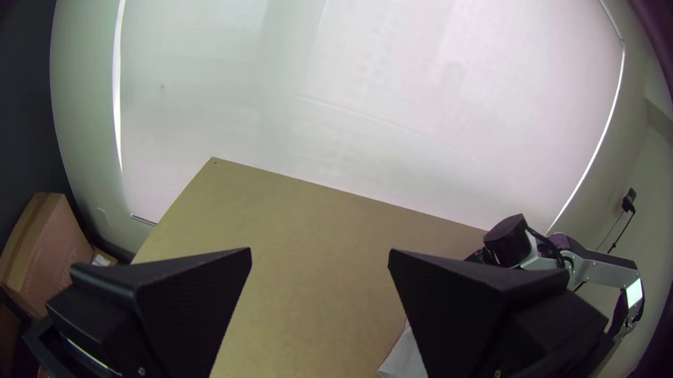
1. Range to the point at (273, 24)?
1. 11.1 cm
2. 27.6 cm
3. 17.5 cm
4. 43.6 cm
4
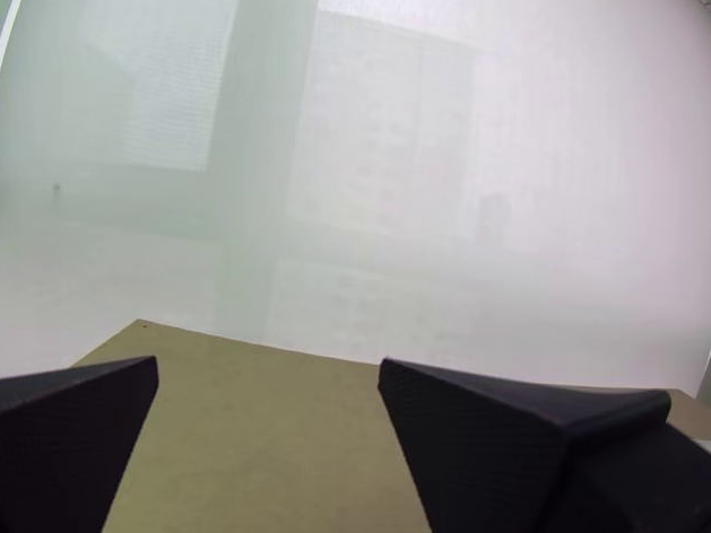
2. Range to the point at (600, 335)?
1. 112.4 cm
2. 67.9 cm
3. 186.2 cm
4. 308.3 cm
2
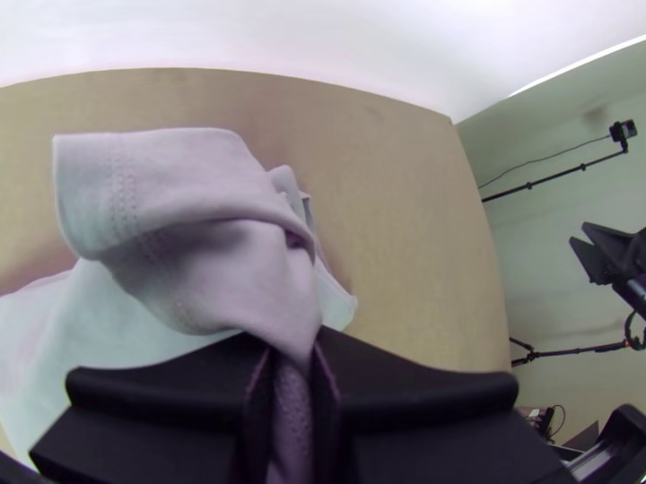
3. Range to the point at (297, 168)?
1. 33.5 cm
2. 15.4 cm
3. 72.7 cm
1
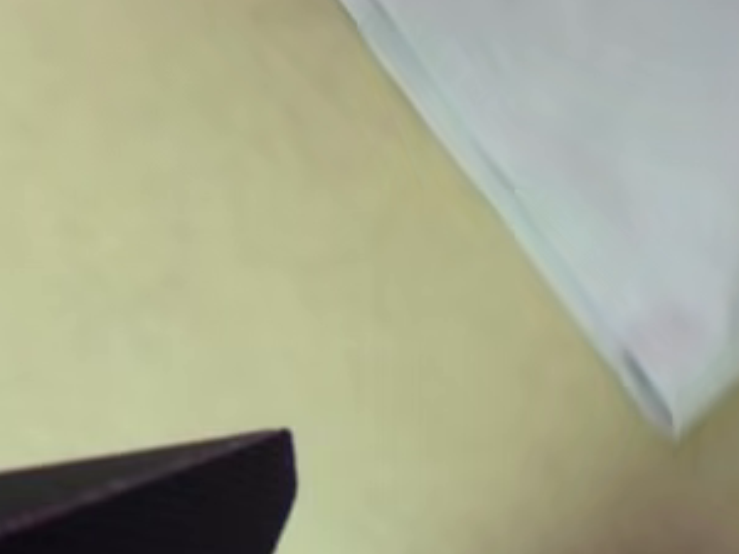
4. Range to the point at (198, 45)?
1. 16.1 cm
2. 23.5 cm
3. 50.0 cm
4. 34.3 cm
2
